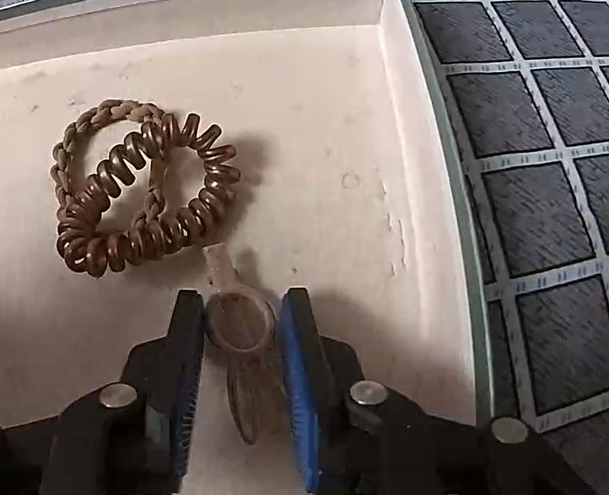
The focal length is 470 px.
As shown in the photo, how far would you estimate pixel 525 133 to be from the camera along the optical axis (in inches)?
6.12

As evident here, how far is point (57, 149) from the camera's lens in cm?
14.9

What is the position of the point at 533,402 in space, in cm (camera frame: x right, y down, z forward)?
(6.8, 4.7, 12.3)

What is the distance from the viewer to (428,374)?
126 millimetres

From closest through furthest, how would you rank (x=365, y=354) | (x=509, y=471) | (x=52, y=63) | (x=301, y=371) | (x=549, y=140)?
(x=509, y=471) → (x=301, y=371) → (x=365, y=354) → (x=549, y=140) → (x=52, y=63)

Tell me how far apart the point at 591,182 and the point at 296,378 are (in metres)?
0.127

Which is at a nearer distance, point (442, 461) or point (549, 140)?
point (442, 461)

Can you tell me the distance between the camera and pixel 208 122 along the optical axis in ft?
0.524

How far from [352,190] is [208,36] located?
0.297 feet

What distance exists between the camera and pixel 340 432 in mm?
76

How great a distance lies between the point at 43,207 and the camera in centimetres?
14.9

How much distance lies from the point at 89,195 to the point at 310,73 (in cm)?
9.1

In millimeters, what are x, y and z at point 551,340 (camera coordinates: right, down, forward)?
(76, 30, 129)

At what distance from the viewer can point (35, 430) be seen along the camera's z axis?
0.069 meters

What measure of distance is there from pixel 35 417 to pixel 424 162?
141mm

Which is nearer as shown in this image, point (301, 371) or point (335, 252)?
point (301, 371)

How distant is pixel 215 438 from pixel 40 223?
0.309 feet

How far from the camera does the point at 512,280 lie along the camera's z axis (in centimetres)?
13.7

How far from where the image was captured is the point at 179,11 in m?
0.163

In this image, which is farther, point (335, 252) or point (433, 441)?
point (335, 252)

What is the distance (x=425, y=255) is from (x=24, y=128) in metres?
0.159

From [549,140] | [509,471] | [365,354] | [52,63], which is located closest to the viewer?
[509,471]

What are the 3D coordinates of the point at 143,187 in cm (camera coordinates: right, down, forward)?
(-5.2, -1.9, 14.6)
